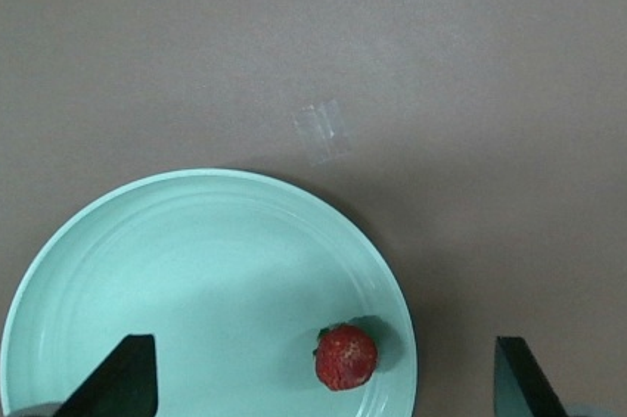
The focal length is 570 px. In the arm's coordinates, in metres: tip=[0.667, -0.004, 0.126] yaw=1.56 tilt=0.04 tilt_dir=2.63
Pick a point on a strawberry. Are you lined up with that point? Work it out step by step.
Strawberry: at (347, 354)
Where the gripper would land: (337, 246)
Gap right in the image ≈ 0.004 m
Gap up in the image ≈ -0.048 m
Image right, in the arm's axes = (cos(yaw), sin(yaw)) = (cos(1.56), sin(1.56)) = (0.011, 1.000)
Image up, in the arm's axes = (-sin(yaw), cos(yaw)) = (-1.000, 0.011)
Move = gap right * image right + gap up * image up = 0.004 * (0.011, 1.000) + (-0.048) * (-1.000, 0.011) = (0.048, 0.003) m
New position = tip + move = (0.667, -0.004) + (0.048, 0.003) = (0.715, -0.001) m
Distance to move = sqrt(0.048^2 + 0.003^2) = 0.048 m
Lined up (within 0.02 m)? 0.048 >= 0.02, so no
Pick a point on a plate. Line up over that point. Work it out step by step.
Plate: at (222, 263)
Where the gripper would land: (337, 246)
Gap right in the image ≈ -0.060 m
Gap up in the image ≈ -0.010 m
Image right, in the arm's axes = (cos(yaw), sin(yaw)) = (cos(1.56), sin(1.56)) = (0.011, 1.000)
Image up, in the arm's axes = (-sin(yaw), cos(yaw)) = (-1.000, 0.011)
Move = gap right * image right + gap up * image up = -0.060 * (0.011, 1.000) + (-0.010) * (-1.000, 0.011) = (0.009, -0.060) m
New position = tip + move = (0.667, -0.004) + (0.009, -0.060) = (0.676, -0.064) m
Distance to move = sqrt(0.009^2 + (-0.060)^2) = 0.061 m
Lined up to begin with (within 0.02 m)? 0.061 >= 0.02, so no
